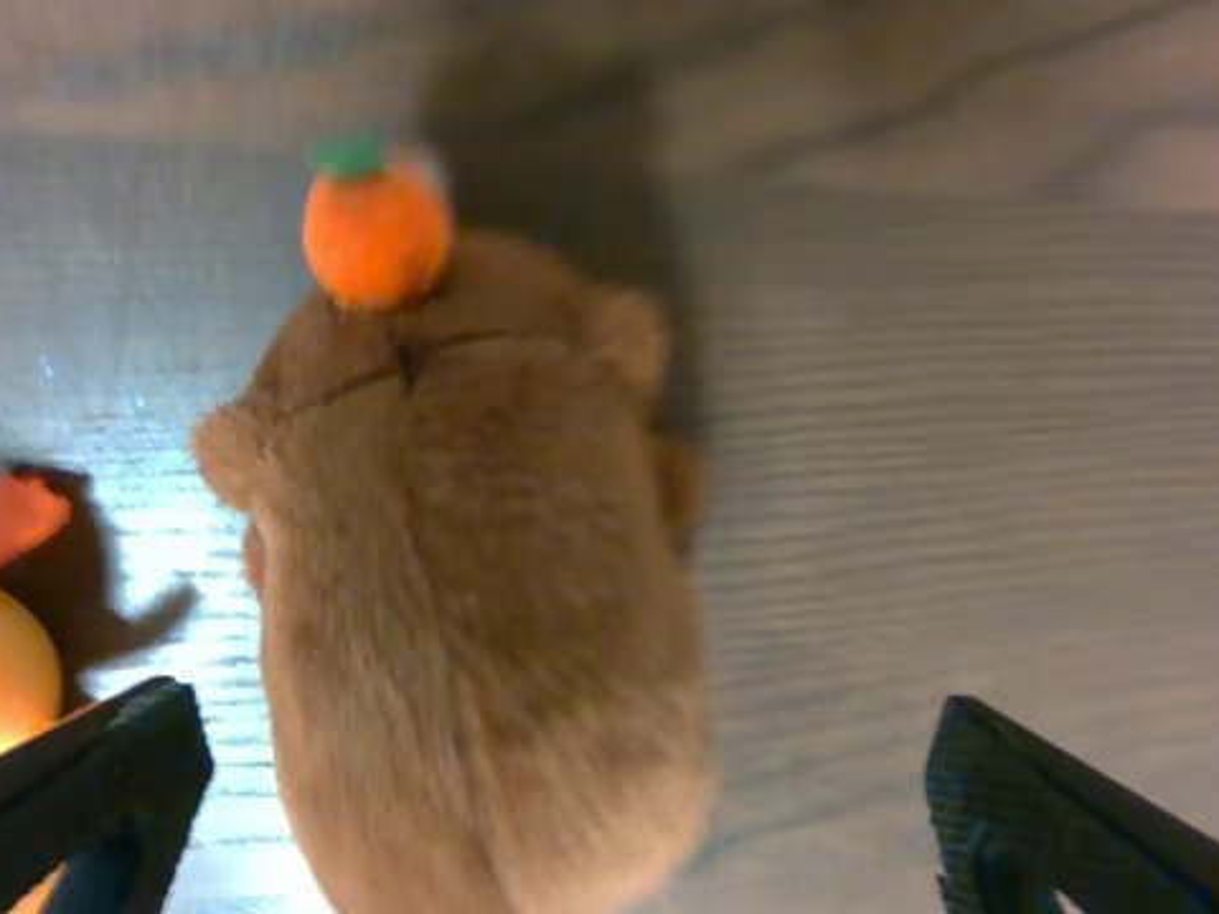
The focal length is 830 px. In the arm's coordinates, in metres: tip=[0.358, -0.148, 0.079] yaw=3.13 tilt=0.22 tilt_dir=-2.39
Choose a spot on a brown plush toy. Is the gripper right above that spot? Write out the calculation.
Brown plush toy: at (463, 486)
Where the gripper would land: (535, 686)
Offset right in the picture ≈ -0.007 m
Offset up in the picture ≈ 0.025 m
Picture right, in the arm's axes = (cos(yaw), sin(yaw)) = (cos(3.13), sin(3.13)) = (-1.000, 0.012)
Picture up, in the arm's axes = (-sin(yaw), cos(yaw)) = (-0.012, -1.000)
Move = offset right × picture right + offset up × picture up = -0.007 × (-1.000, 0.012) + 0.025 × (-0.012, -1.000) = (0.007, -0.025) m
Target = tip + move = (0.358, -0.148) + (0.007, -0.025) = (0.365, -0.173) m
Length of the move = √(0.007² + (-0.025)²) = 0.026 m
Lined up (within 0.02 m)? 0.026 ≥ 0.02, so no
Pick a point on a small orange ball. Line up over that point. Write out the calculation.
Small orange ball: at (377, 224)
Where the gripper would land: (535, 686)
Offset right in the picture ≈ -0.019 m
Offset up in the picture ≈ 0.059 m
Picture right, in the arm's axes = (cos(yaw), sin(yaw)) = (cos(3.13), sin(3.13)) = (-1.000, 0.012)
Picture up, in the arm's axes = (-sin(yaw), cos(yaw)) = (-0.012, -1.000)
Move = offset right × picture right + offset up × picture up = -0.019 × (-1.000, 0.012) + 0.059 × (-0.012, -1.000) = (0.018, -0.059) m
Target = tip + move = (0.358, -0.148) + (0.018, -0.059) = (0.376, -0.207) m
Length of the move = √(0.018² + (-0.059)²) = 0.062 m
Already lined up (within 0.02 m)? 0.062 ≥ 0.02, so no
